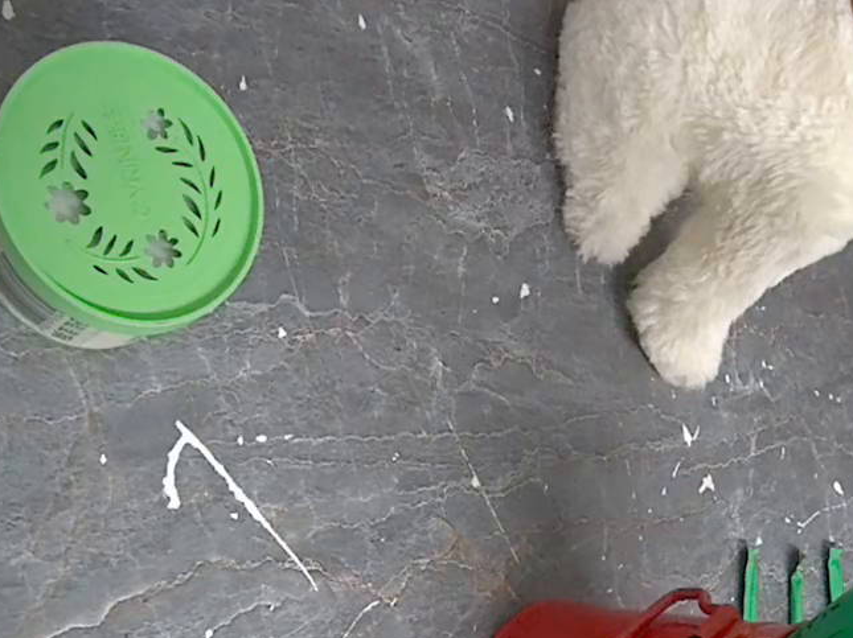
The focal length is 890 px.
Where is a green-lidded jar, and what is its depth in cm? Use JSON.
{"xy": [122, 209], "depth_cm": 21.8}
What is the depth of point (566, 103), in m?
0.35
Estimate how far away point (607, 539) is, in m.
0.37
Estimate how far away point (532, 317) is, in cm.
36.0
